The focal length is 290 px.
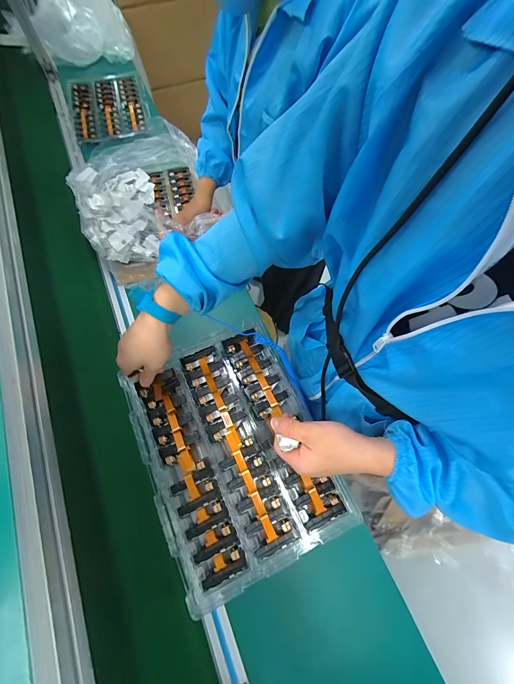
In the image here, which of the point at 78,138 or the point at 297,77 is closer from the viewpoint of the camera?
the point at 297,77

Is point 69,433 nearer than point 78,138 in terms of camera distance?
Yes

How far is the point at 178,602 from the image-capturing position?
2.099ft

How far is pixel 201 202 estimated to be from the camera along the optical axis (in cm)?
82.5

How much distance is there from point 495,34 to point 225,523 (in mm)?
557

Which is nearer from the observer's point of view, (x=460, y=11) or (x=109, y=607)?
(x=460, y=11)

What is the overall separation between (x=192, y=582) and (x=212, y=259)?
46.1 centimetres

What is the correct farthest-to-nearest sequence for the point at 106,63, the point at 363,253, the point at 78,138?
the point at 106,63
the point at 78,138
the point at 363,253

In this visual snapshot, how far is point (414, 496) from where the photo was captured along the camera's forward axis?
1.151 feet

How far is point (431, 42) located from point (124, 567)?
3.029 feet

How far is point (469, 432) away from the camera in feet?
0.87

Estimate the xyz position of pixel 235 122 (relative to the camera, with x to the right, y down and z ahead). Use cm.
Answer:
(-4.5, -46.6, 62.3)

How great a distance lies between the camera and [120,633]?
576 millimetres

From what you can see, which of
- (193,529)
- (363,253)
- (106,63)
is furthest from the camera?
(106,63)

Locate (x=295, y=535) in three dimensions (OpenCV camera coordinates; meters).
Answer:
(0.057, 0.290, 0.441)

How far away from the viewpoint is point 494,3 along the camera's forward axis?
159mm

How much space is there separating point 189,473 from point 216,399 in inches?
4.83

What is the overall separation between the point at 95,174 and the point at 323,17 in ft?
2.38

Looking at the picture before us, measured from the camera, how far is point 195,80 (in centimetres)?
200.8

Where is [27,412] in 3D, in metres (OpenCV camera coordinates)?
(-0.216, 0.066, 0.276)

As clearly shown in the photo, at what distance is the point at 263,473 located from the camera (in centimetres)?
47.3

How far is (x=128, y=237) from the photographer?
0.79m

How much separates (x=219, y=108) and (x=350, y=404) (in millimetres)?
741
